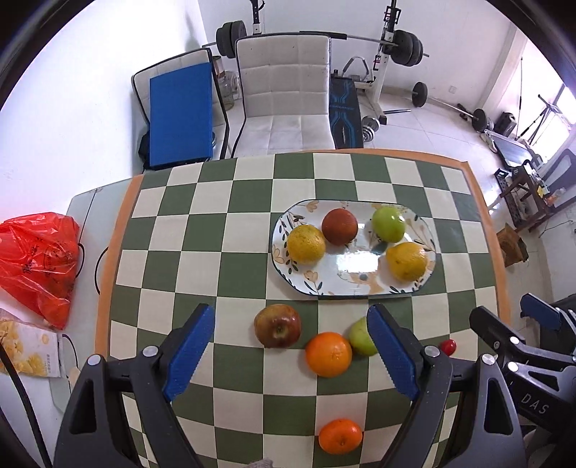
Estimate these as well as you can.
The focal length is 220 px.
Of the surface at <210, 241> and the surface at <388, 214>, the surface at <388, 214> is higher.
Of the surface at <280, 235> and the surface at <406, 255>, the surface at <280, 235> is lower.
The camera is 13.4 in above the table.
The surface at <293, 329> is 2.0 in above the table.
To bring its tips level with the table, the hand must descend 8.1 in.
